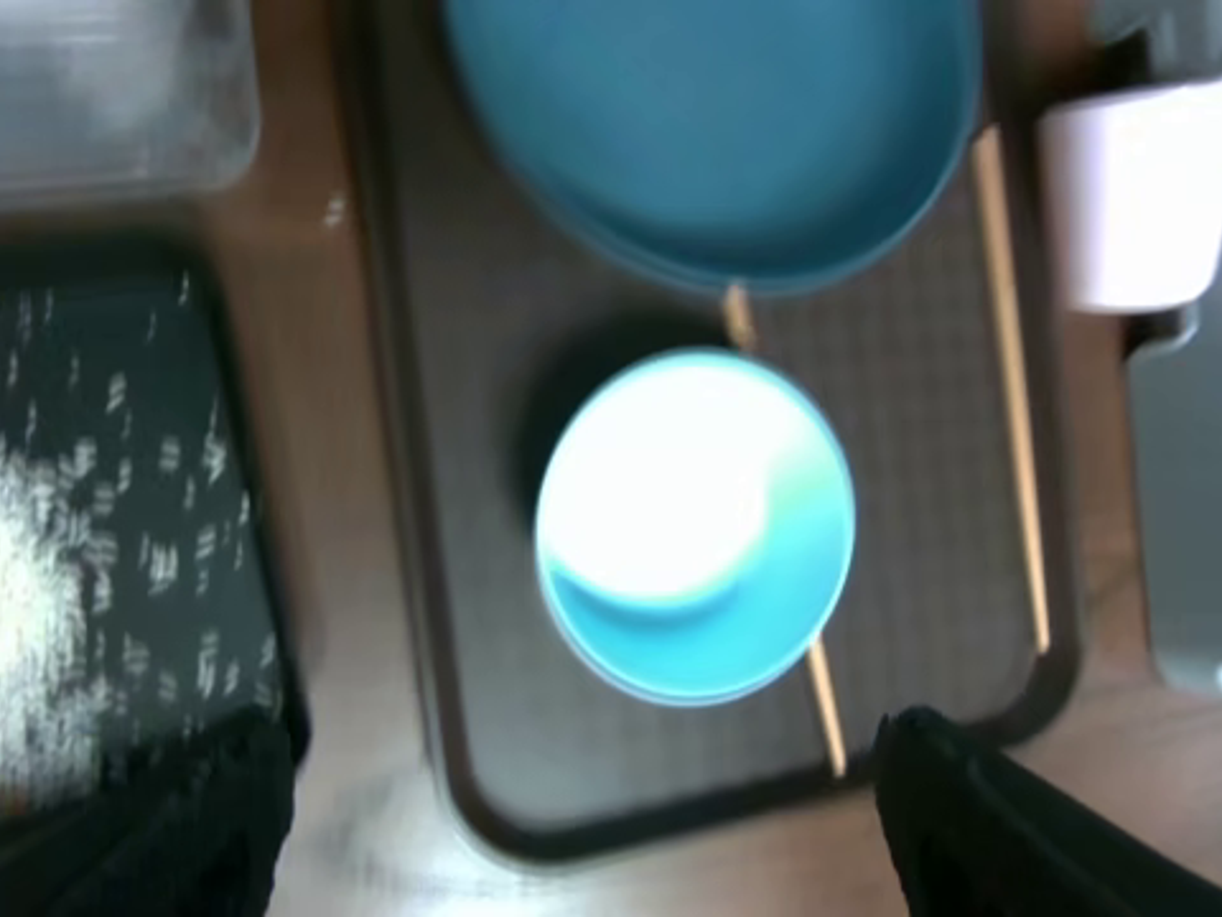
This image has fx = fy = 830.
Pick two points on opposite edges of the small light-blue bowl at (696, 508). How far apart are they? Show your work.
Real size ~ 12.4 cm
Edges: (615, 686), (772, 372)
Size in pixels = sqrt((772 - 615)**2 + (686 - 372)**2) = 351 px
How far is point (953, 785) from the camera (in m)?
0.079
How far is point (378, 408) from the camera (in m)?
0.308
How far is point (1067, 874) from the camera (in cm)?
6.1
